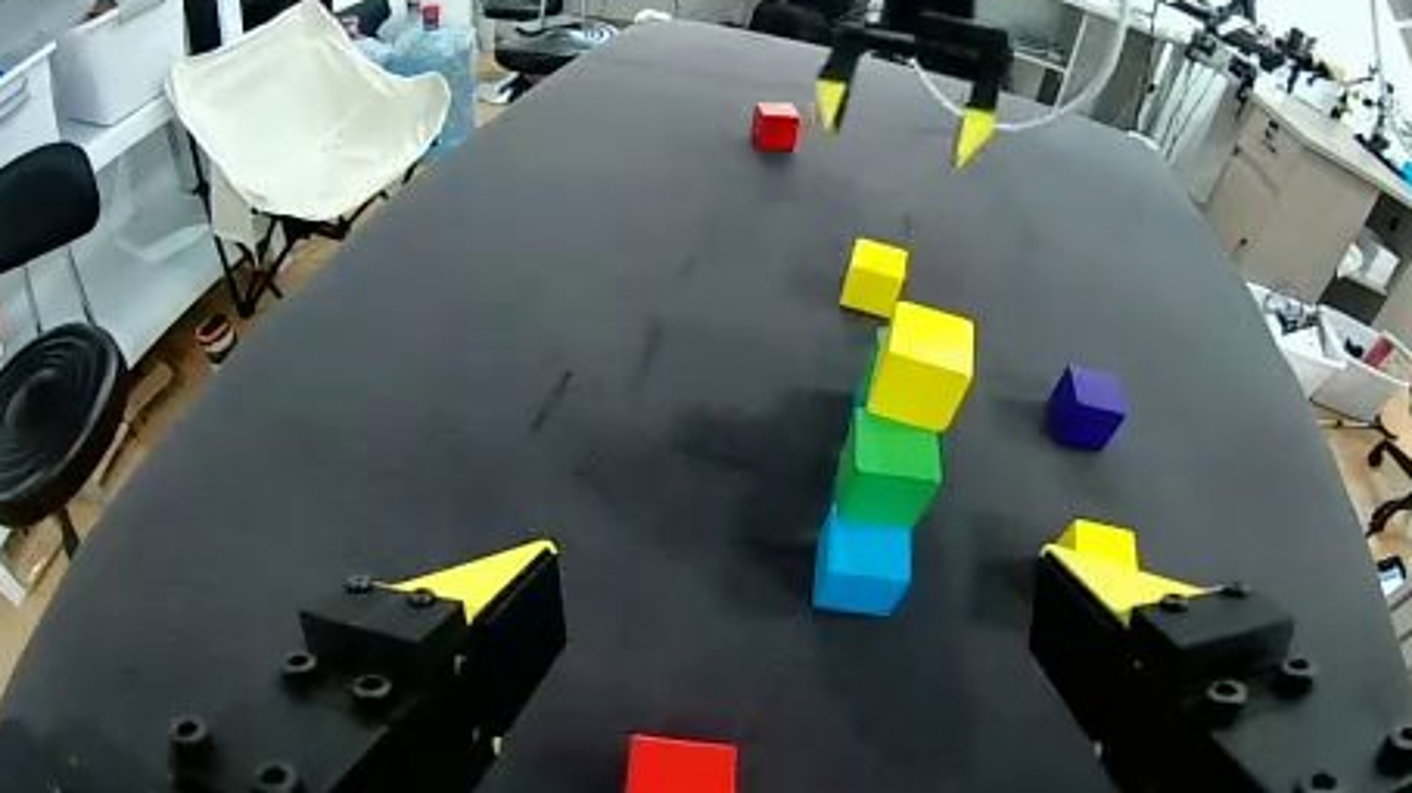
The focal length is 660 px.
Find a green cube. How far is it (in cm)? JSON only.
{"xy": [894, 471], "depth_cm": 21.5}
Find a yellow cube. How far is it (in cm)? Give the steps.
Position in the image: (922, 380)
Endpoints: (908, 424), (940, 313)
Apparent size = √((940 − 908)² + (424 − 313)²) = 116 px
Actual size ≈ 4.1 cm
Distance from the camera = focal length × actual size ÷ apparent size = 660 × 4.1 ÷ 116 = 23.3 cm
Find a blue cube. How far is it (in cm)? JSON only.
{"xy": [866, 558], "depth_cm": 22.0}
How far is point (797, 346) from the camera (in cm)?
34.7
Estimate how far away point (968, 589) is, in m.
0.250
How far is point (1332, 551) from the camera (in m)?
0.282
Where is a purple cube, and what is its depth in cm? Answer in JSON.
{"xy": [1086, 408], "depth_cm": 30.5}
